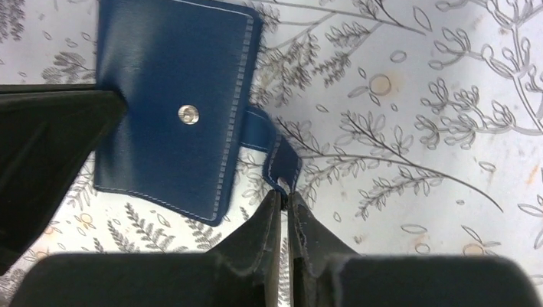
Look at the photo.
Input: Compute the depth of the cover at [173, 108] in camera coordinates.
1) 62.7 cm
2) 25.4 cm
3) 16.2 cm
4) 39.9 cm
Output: 3) 16.2 cm
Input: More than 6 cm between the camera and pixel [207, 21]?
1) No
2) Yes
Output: 2) Yes
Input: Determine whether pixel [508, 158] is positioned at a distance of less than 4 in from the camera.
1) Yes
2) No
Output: 2) No
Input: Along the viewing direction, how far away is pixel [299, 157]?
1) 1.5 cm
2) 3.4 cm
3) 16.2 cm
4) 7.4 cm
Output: 3) 16.2 cm
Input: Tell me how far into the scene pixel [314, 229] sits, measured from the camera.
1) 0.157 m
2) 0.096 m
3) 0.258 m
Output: 2) 0.096 m
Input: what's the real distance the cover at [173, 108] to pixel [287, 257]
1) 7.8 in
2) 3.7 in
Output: 2) 3.7 in
